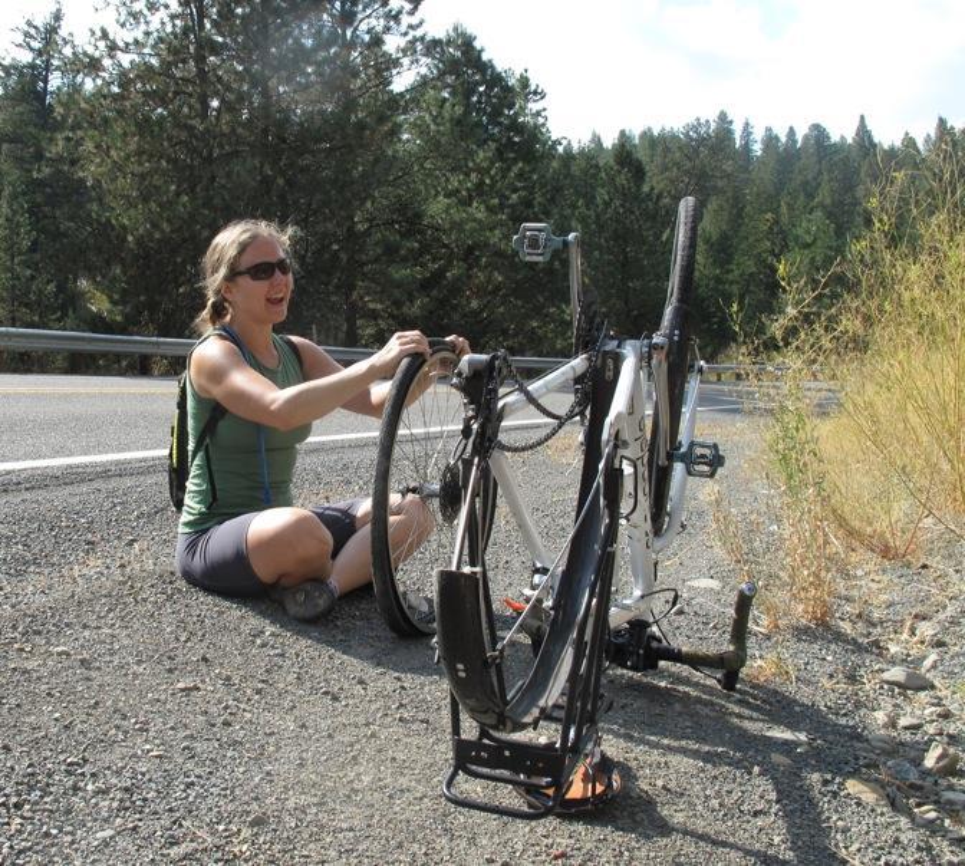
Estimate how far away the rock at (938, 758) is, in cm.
285.0
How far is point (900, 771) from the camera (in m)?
2.81
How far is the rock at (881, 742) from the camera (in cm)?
301.1
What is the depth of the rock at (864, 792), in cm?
265.0
